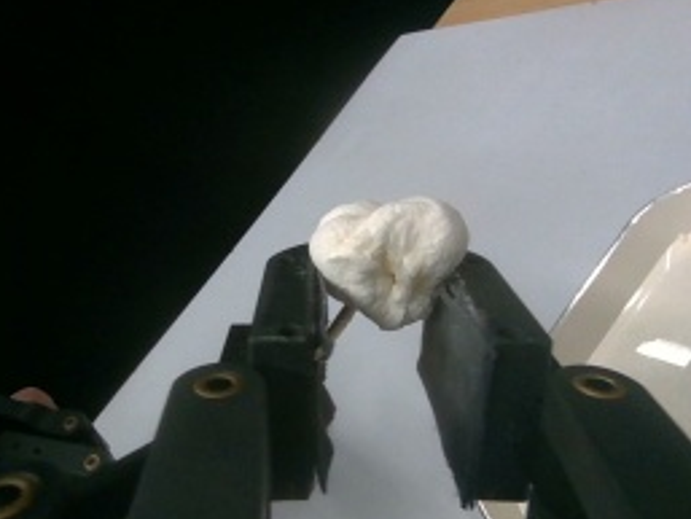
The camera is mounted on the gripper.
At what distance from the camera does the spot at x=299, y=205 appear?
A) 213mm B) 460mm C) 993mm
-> B)
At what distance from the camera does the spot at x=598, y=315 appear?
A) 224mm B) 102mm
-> A)
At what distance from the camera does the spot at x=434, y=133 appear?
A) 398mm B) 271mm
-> A)
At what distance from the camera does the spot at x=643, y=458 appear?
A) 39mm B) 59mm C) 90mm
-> B)
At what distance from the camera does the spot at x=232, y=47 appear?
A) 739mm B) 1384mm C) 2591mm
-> A)
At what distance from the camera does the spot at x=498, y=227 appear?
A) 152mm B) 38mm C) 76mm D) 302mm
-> D)
